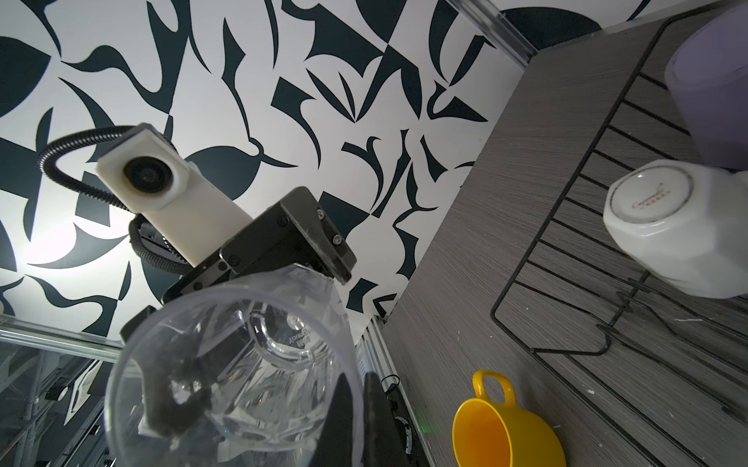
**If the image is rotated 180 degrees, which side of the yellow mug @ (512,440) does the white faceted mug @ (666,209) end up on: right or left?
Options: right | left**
left

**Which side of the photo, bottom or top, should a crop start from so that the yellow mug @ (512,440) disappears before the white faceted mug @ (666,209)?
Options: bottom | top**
bottom

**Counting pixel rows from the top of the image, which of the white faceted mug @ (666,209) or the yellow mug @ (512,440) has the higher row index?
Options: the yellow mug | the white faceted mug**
the yellow mug

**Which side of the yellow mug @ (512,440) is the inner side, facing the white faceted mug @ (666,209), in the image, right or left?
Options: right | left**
right

